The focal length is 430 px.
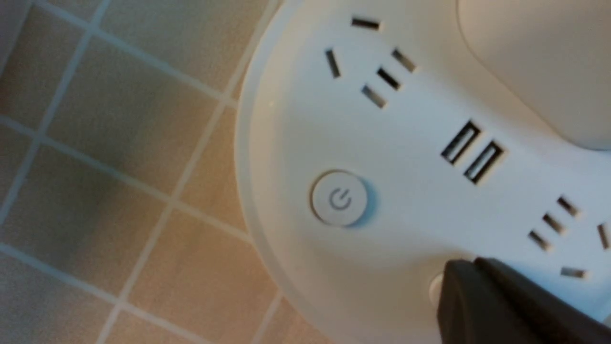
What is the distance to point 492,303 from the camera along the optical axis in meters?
0.089

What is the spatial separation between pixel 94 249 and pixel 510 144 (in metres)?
0.133

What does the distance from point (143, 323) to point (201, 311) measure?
2.0cm

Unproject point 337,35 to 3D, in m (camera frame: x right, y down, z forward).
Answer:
(0.006, -0.038, 0.113)

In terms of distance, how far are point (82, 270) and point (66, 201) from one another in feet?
0.077

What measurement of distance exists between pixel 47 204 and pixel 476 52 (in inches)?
5.45

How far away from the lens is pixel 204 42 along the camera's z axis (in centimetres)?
14.1

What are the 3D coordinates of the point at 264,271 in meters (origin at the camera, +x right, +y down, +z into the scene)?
(-0.017, 0.031, 0.149)

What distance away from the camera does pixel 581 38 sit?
8.0 centimetres

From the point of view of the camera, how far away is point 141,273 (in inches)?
5.76

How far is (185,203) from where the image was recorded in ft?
0.476

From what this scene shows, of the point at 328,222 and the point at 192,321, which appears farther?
the point at 192,321

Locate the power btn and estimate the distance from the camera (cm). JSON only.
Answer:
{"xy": [339, 198], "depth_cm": 11.5}

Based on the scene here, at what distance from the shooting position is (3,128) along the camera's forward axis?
13.9 cm

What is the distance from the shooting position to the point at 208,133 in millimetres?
143

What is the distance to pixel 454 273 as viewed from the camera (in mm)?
100

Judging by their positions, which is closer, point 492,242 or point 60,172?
point 492,242
